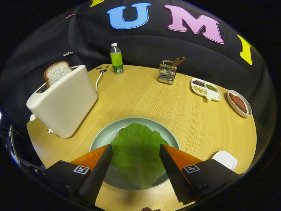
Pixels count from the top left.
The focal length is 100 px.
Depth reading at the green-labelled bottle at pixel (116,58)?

44.4 centimetres

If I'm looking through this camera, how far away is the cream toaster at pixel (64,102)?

18.0 centimetres

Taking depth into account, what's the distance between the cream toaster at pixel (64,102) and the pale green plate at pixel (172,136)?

27.6 centimetres

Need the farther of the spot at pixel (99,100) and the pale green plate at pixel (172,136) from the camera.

the spot at pixel (99,100)

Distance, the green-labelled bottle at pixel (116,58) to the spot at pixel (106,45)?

30.6 centimetres

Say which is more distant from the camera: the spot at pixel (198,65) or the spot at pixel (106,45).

the spot at pixel (106,45)

